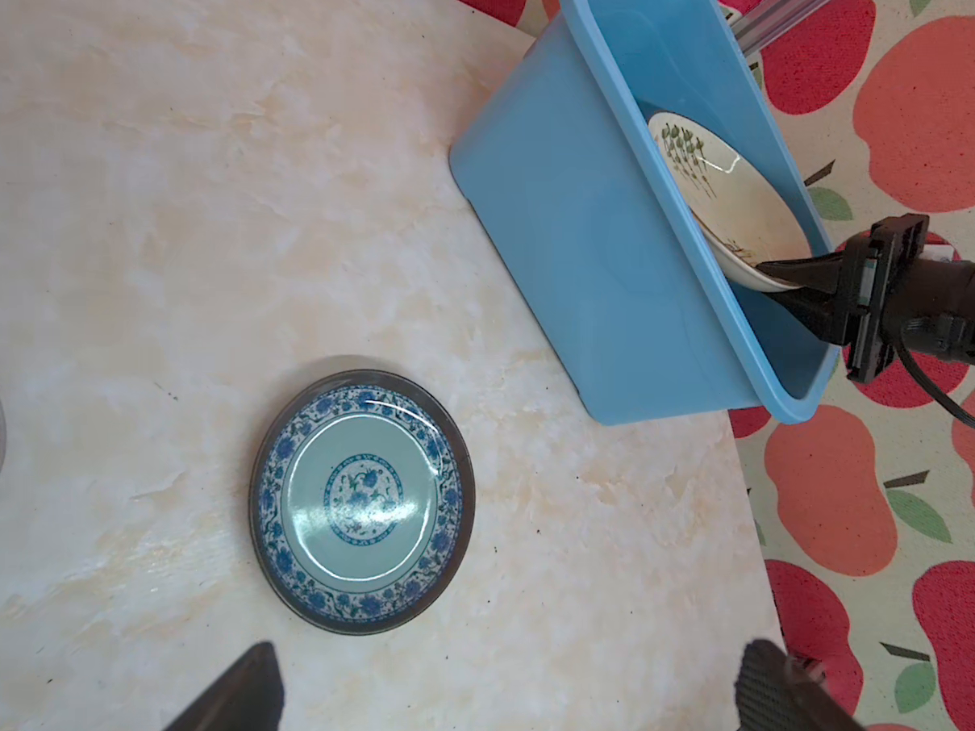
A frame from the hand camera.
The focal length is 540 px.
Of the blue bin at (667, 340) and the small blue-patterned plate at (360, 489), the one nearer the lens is the small blue-patterned plate.
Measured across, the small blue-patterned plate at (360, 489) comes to 15cm.
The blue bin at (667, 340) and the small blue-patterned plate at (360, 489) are 24cm apart.
